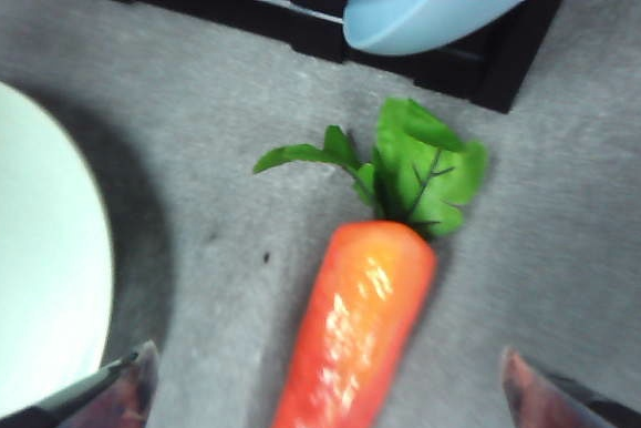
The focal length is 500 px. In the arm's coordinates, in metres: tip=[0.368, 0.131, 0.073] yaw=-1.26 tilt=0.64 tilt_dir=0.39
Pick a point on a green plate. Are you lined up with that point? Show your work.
Green plate: at (26, 245)
Where the gripper would land if lowered straight down: (336, 367)
Gap right in the picture ≈ -0.132 m
Gap up in the picture ≈ 0.051 m
Picture right, in the arm's axes = (cos(yaw), sin(yaw)) = (cos(-1.26), sin(-1.26)) = (0.306, -0.952)
Picture up, in the arm's axes = (-sin(yaw), cos(yaw)) = (0.952, 0.306)
Move = gap right × picture right + gap up × picture up = -0.132 × (0.306, -0.952) + 0.051 × (0.952, 0.306) = (0.008, 0.141) m
Target = tip + move = (0.368, 0.131) + (0.008, 0.141) = (0.376, 0.272) m
Distance to move = √(0.008² + 0.141²) = 0.141 m
Lined up (within 0.02 m)? 0.141 ≥ 0.02, so no
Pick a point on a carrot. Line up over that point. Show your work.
Carrot: at (352, 334)
Where the gripper would land if lowered straight down: (336, 367)
Gap right in the picture ≈ 0.005 m
Gap up in the picture ≈ 0.010 m
Picture right, in the arm's axes = (cos(yaw), sin(yaw)) = (cos(-1.26), sin(-1.26)) = (0.306, -0.952)
Picture up, in the arm's axes = (-sin(yaw), cos(yaw)) = (0.952, 0.306)
Move = gap right × picture right + gap up × picture up = 0.005 × (0.306, -0.952) + 0.010 × (0.952, 0.306) = (0.011, -0.002) m
Target = tip + move = (0.368, 0.131) + (0.011, -0.002) = (0.379, 0.129) m
Distance to move = √(0.011² + (-0.002)²) = 0.011 m
Lined up before the move (within 0.02 m)? 0.011 < 0.02, so yes
